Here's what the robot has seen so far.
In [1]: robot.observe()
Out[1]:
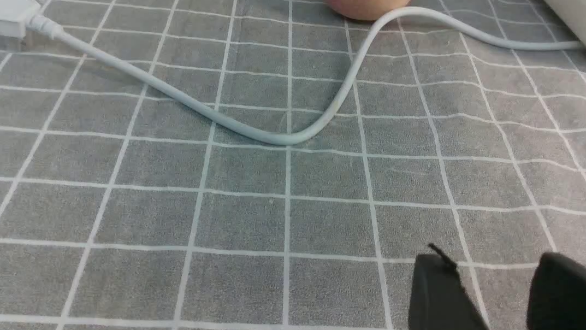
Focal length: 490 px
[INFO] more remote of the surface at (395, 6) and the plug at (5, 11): The surface at (395, 6).
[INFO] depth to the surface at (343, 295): 217 mm.
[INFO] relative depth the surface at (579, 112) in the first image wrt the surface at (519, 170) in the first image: 61 mm.
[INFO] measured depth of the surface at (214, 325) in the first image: 198 mm.
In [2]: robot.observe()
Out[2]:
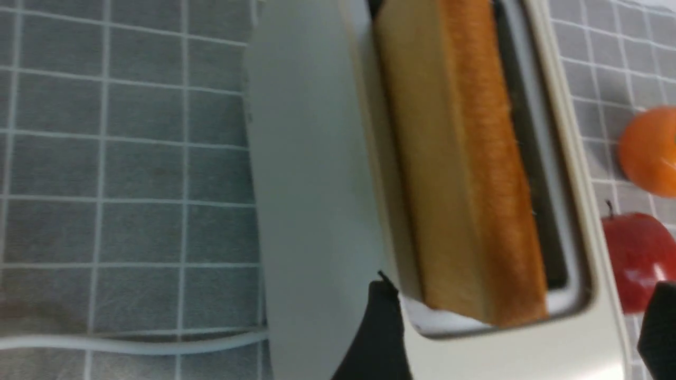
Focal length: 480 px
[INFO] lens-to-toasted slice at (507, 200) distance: 119 mm.
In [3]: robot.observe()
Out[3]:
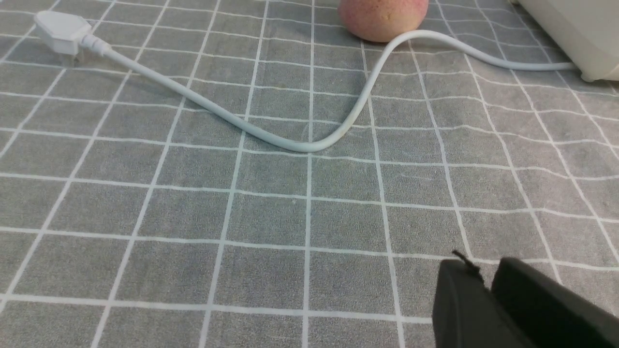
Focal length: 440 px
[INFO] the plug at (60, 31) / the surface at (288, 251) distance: 230 mm.
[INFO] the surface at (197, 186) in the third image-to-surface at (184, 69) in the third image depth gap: 80 mm.
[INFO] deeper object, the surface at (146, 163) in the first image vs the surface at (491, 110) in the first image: The surface at (491, 110) in the first image.
